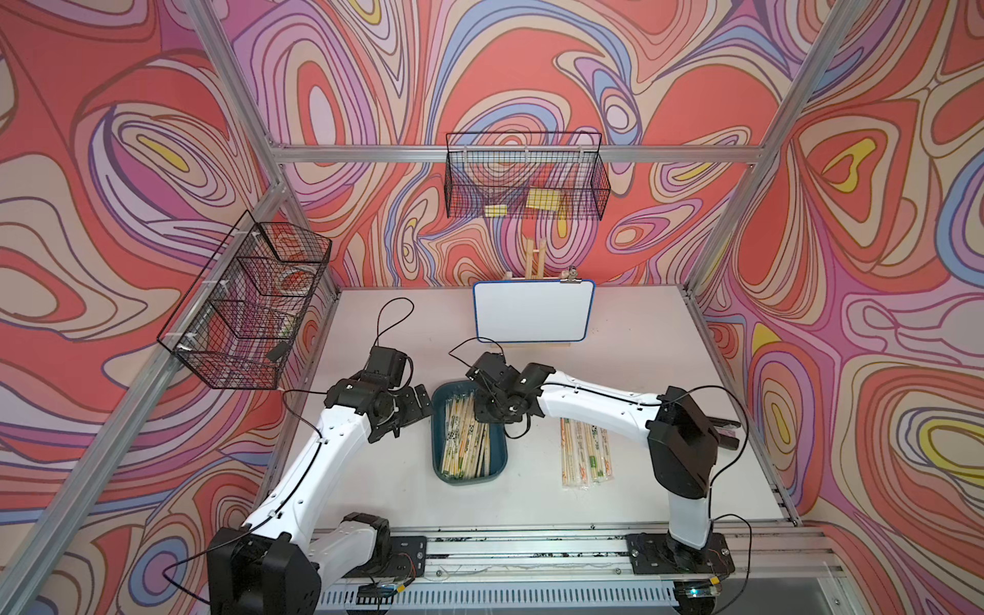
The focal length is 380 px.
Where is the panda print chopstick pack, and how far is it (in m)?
(599, 447), 0.893 m
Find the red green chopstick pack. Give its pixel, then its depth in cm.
(568, 431), 91.6 cm
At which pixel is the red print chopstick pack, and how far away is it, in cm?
(608, 468), 86.1 cm
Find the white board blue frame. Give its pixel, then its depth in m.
(515, 311), 0.967 m
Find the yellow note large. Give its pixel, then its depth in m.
(537, 198), 0.911 m
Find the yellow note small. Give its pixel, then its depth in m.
(500, 210), 0.843 m
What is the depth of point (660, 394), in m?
0.51
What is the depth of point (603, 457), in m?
0.88
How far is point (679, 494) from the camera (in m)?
0.51
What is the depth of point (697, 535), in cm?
60.7
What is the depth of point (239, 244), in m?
0.78
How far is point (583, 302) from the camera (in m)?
0.94
